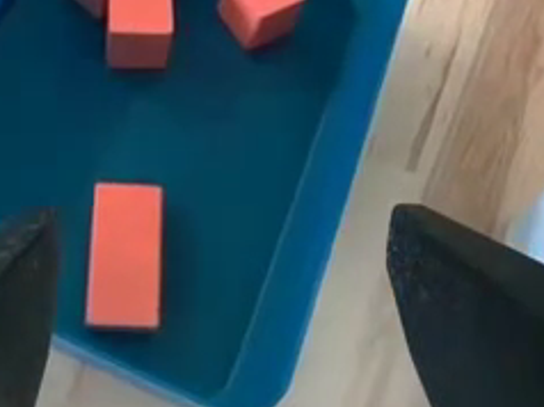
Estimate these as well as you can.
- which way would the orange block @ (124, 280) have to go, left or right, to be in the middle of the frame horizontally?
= right
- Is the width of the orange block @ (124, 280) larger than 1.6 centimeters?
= yes
